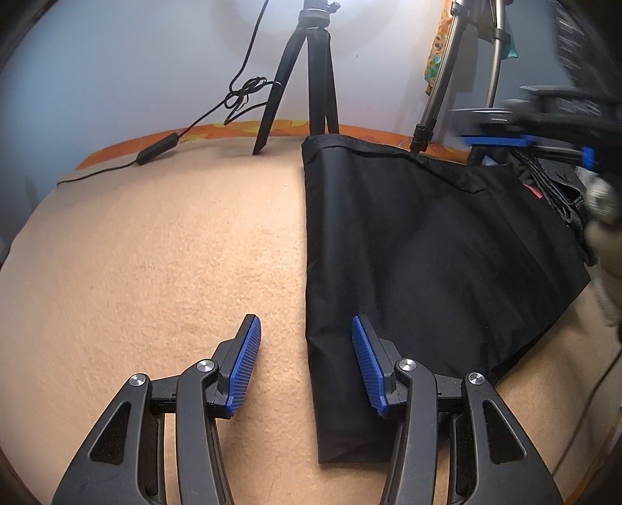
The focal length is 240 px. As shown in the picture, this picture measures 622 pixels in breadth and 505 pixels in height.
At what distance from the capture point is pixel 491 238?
0.508 ft

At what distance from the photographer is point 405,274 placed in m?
0.14

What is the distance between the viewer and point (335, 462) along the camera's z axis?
85mm

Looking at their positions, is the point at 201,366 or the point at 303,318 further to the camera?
the point at 303,318

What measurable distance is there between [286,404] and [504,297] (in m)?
0.16

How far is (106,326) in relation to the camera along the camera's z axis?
11.3 centimetres

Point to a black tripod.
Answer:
[311,78]

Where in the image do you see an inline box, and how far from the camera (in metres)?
(156, 150), 0.233 metres

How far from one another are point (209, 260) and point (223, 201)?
6.3 centimetres

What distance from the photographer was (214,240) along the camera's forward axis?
16.6 centimetres

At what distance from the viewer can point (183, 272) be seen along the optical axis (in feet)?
0.48

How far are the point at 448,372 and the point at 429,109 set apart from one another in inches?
13.40

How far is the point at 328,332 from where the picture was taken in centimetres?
12.0

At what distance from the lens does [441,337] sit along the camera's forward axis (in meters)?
0.12

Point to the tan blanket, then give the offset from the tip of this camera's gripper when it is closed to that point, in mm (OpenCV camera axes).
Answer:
(156,264), offset (-109, -31, 17)

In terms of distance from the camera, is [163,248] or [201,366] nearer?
[201,366]

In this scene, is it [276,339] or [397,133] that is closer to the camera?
[276,339]

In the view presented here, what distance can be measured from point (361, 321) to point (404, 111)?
32.4cm

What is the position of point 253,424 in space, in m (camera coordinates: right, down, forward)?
(-0.028, 0.084, 0.099)

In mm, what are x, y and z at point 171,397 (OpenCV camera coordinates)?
(-43, 43, 57)
